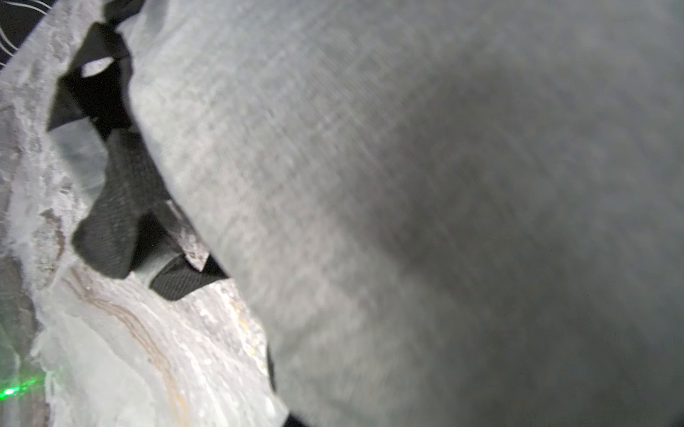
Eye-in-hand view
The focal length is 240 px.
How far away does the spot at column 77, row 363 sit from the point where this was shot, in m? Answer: Close to 0.132 metres.
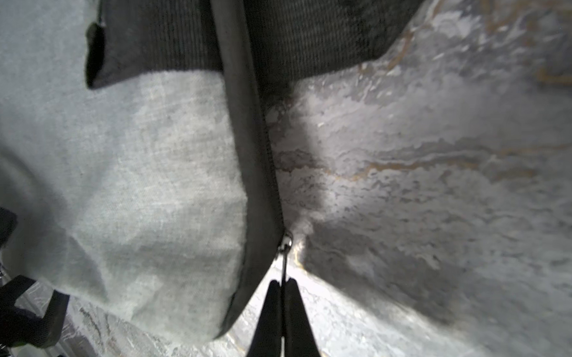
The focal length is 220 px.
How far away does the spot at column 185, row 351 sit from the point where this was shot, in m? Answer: Close to 0.171 metres.
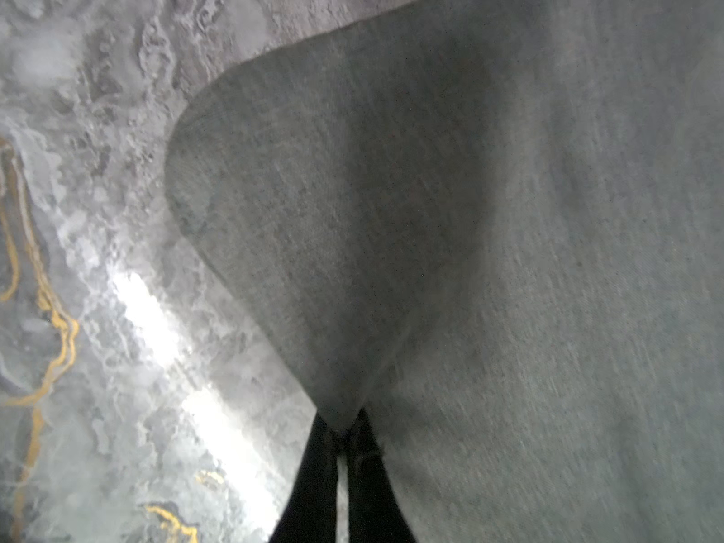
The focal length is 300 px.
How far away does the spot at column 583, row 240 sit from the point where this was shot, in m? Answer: Close to 0.117 metres.
